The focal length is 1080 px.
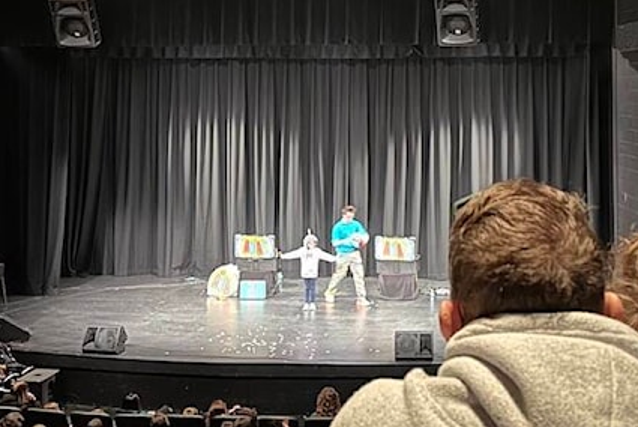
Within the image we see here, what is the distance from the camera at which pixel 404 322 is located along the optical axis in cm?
1402

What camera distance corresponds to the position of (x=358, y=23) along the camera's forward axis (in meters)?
15.4

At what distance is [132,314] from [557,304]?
13.8 m

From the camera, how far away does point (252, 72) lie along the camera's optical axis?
17.6 meters

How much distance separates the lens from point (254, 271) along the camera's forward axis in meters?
16.1

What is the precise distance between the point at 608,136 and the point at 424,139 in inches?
116

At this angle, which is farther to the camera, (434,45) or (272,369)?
(434,45)

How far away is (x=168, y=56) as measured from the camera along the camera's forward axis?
54.0ft

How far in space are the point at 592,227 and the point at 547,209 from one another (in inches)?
3.2

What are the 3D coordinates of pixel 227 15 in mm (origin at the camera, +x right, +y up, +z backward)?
(-1337, 2891, -15858)

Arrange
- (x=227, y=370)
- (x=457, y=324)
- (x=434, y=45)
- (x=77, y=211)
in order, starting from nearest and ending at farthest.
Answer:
(x=457, y=324) → (x=227, y=370) → (x=434, y=45) → (x=77, y=211)

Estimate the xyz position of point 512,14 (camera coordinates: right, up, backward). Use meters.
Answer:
(2.67, 2.75, -14.65)

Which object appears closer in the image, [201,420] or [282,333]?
[201,420]

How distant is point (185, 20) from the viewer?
52.2ft

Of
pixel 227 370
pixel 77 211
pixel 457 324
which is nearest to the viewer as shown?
pixel 457 324

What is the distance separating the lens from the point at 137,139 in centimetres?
1792

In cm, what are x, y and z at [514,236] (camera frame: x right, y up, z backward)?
(23, -3, -128)

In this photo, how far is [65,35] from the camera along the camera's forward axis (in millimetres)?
14514

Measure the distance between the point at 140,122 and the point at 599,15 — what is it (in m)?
7.71

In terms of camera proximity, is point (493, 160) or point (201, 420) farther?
point (493, 160)

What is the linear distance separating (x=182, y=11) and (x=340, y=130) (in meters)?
3.21

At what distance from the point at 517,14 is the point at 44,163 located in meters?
7.79

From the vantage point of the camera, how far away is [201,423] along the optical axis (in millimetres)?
8981
